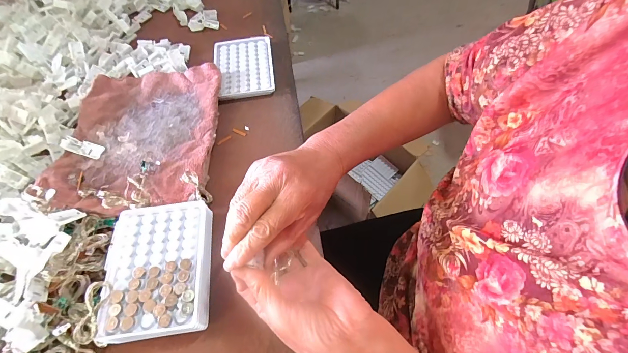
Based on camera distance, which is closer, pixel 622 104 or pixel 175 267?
pixel 622 104

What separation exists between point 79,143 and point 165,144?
121 mm

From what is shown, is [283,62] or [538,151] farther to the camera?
[283,62]

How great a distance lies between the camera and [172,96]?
462 millimetres

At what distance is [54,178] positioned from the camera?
38.4 centimetres

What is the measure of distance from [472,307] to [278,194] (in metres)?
0.18

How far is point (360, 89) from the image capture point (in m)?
1.48

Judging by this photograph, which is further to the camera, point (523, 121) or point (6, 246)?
point (6, 246)

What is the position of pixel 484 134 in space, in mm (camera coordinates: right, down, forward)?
(160, -40, 285)

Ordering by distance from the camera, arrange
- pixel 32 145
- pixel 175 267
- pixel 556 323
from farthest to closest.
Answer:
pixel 32 145 → pixel 175 267 → pixel 556 323

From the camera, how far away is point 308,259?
0.959 ft

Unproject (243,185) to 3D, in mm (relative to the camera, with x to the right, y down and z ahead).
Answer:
(-60, 8, 257)

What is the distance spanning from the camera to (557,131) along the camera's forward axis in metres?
0.20

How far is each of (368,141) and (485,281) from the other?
166 mm

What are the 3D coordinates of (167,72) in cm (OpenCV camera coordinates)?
(-24.0, -17.1, 49.6)

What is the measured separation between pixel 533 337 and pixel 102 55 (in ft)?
2.20

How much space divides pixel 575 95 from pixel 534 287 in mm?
129

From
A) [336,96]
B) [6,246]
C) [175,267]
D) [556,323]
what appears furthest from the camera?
[336,96]

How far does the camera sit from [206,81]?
45.9 cm

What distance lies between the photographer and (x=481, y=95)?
0.947ft

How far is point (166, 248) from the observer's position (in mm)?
321

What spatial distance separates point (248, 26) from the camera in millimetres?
569

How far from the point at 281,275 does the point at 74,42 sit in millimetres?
522
